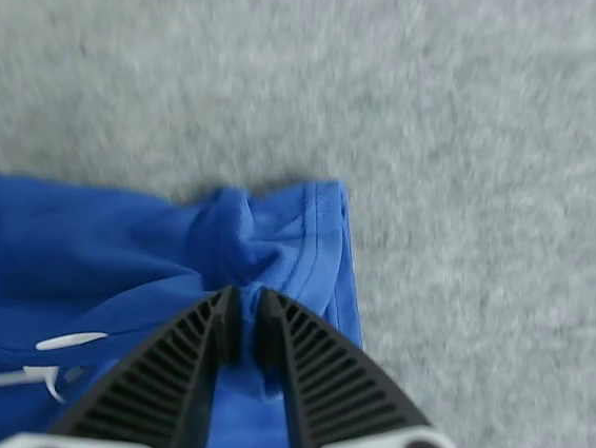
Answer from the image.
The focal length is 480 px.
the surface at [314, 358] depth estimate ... 100 mm
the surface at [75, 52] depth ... 288 mm
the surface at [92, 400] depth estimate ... 86 mm
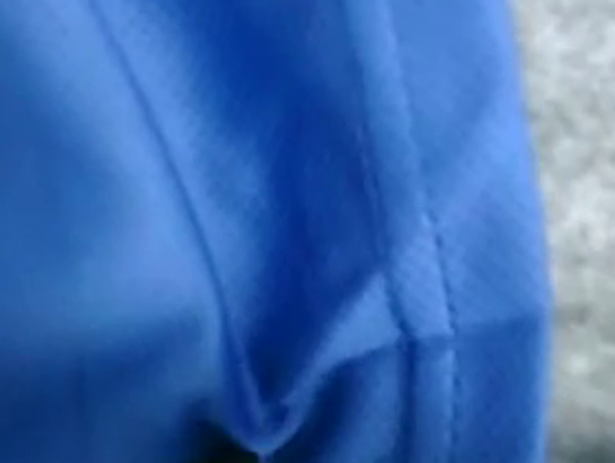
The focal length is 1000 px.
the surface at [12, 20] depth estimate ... 117 mm
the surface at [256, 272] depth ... 120 mm
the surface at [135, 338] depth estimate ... 118 mm
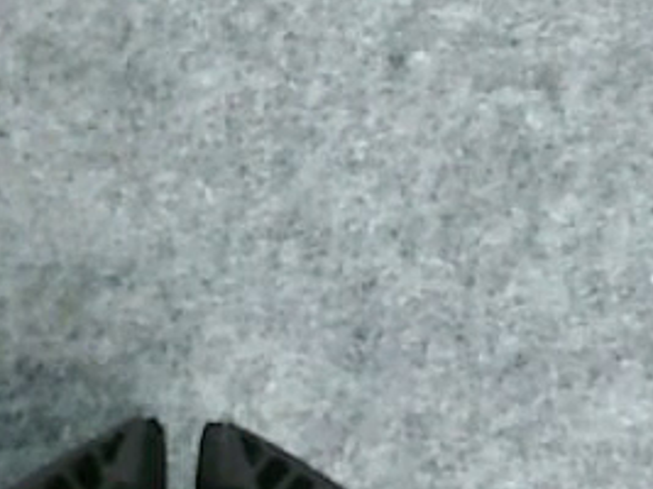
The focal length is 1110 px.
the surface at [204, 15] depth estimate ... 162 mm
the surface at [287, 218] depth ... 161 mm
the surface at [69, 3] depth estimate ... 159 mm
